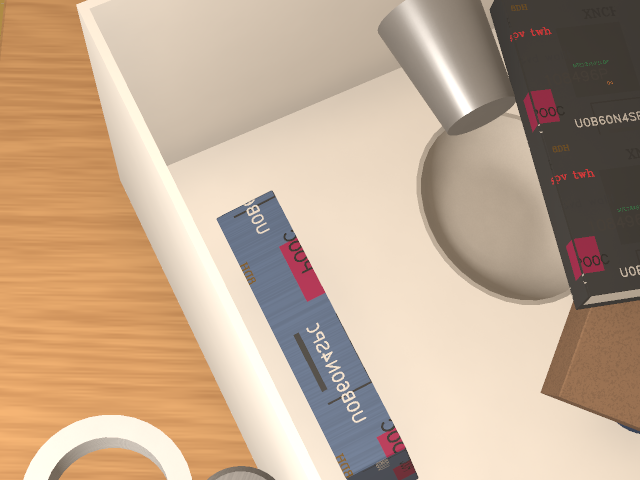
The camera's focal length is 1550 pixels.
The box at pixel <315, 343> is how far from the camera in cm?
about 89.2 cm
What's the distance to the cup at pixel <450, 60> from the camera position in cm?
about 91.0 cm
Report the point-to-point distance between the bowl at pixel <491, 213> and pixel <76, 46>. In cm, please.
about 32.5 cm
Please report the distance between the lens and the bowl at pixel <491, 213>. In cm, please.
about 96.1 cm
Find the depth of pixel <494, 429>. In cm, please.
about 97.3 cm
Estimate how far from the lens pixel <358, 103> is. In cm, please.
about 106.4 cm
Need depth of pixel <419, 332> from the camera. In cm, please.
about 99.8 cm
